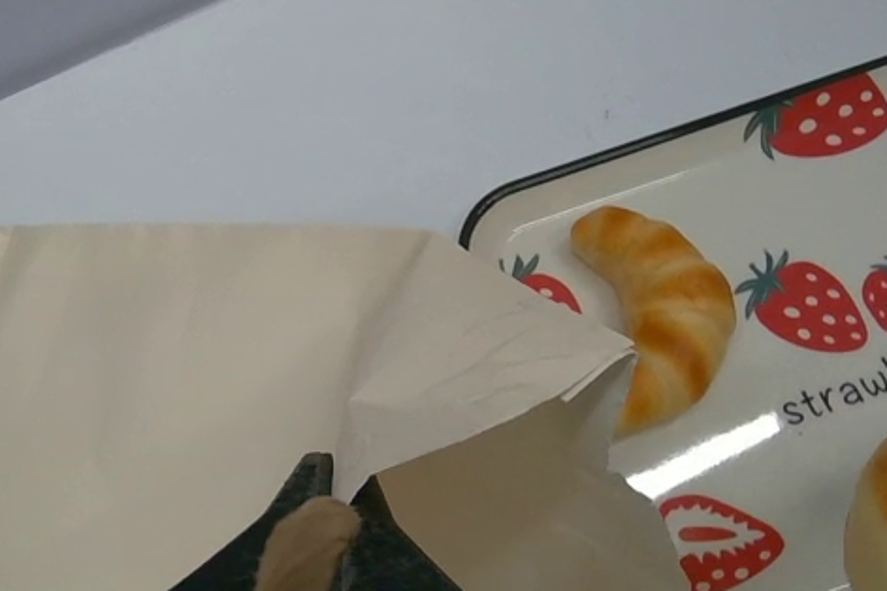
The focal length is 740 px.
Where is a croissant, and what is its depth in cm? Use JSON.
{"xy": [673, 307], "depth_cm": 33.6}
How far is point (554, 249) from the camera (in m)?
0.391
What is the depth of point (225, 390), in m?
0.372
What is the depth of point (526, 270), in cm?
39.0
